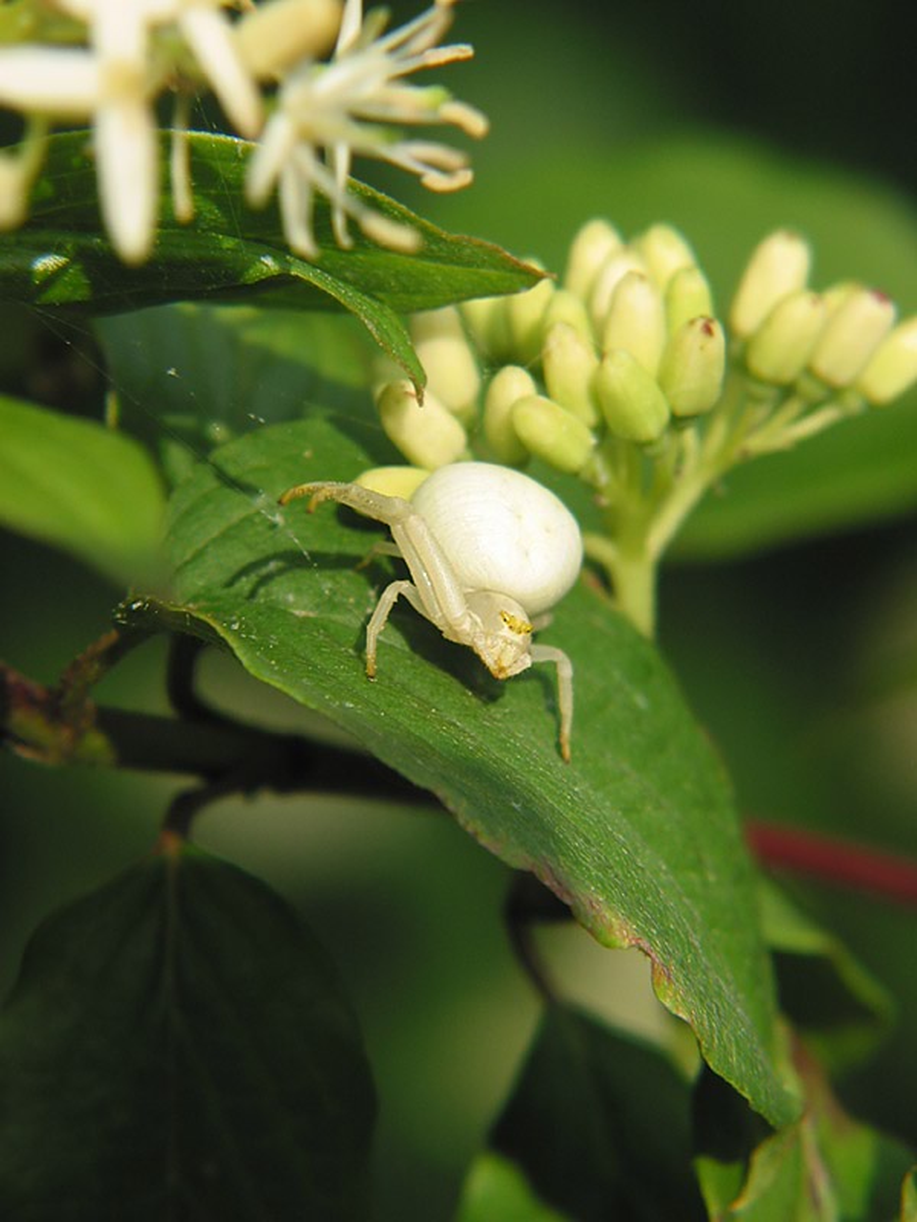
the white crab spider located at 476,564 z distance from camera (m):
0.09
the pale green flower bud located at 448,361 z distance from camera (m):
0.10
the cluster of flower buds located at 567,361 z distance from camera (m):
0.10
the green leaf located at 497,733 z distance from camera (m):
0.09
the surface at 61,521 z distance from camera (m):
0.11
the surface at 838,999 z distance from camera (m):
0.11
